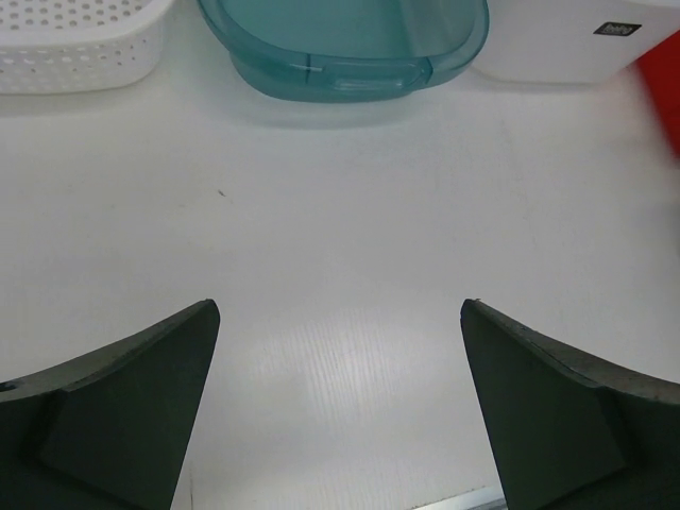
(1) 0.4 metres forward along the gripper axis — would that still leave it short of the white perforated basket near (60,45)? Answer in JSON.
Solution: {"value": false}
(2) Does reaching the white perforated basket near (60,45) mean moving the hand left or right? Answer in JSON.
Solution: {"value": "left"}
